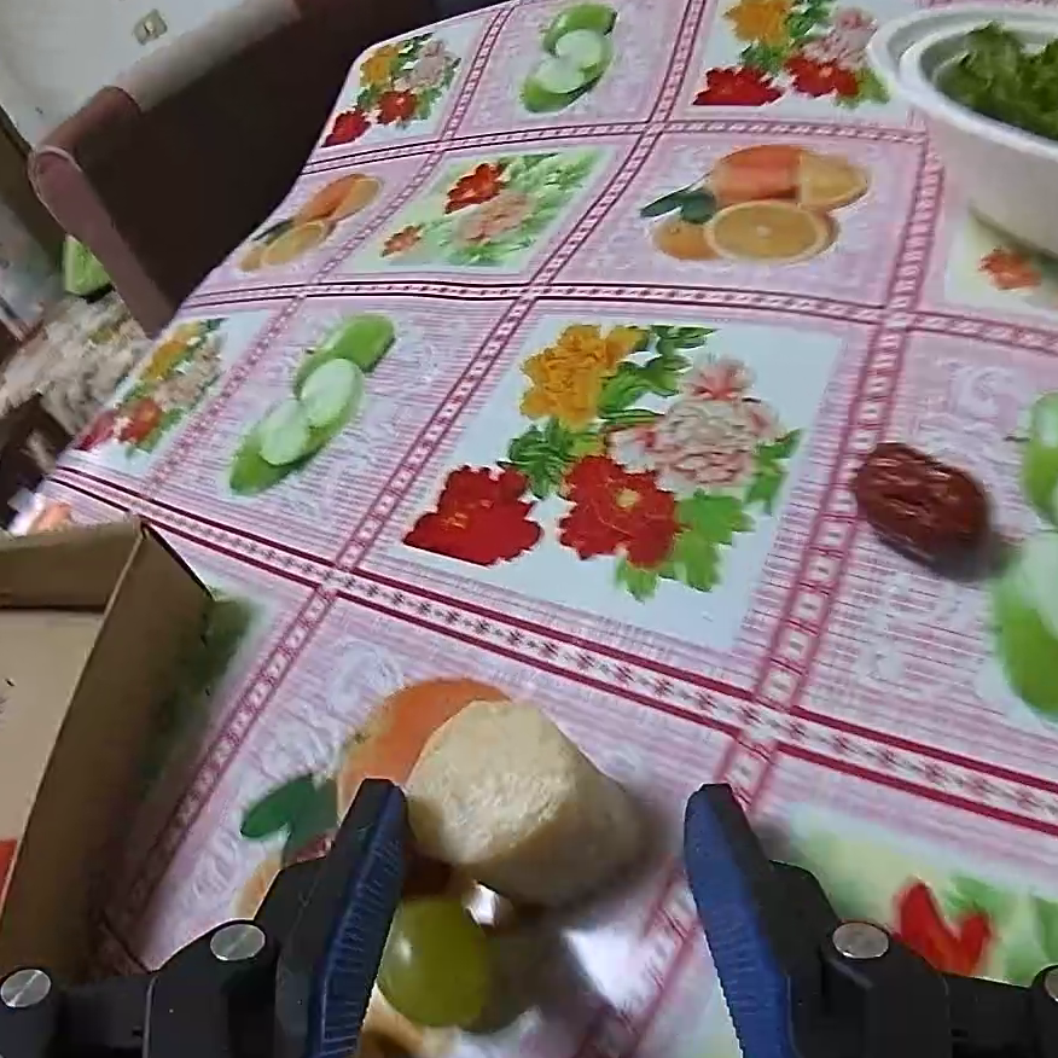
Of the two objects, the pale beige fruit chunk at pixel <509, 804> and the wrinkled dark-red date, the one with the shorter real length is the wrinkled dark-red date.
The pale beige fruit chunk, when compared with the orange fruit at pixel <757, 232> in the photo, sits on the left.
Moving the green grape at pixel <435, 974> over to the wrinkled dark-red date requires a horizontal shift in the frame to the right.
